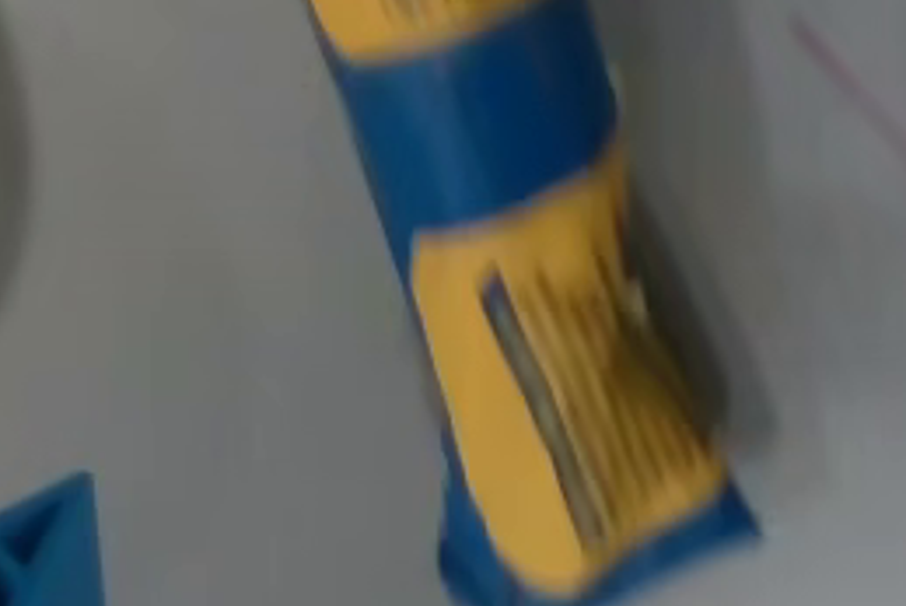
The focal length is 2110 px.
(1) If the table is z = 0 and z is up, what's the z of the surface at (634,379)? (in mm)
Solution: 27 millimetres.
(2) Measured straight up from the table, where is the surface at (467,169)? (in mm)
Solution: 32 millimetres.
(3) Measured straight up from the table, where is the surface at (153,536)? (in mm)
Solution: 0 millimetres.
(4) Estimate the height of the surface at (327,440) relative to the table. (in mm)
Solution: 0 millimetres.
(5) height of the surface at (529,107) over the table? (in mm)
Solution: 30 millimetres.
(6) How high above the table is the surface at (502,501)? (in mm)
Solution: 28 millimetres.
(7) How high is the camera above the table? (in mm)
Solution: 268 millimetres.
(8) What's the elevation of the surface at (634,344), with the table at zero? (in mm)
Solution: 26 millimetres.
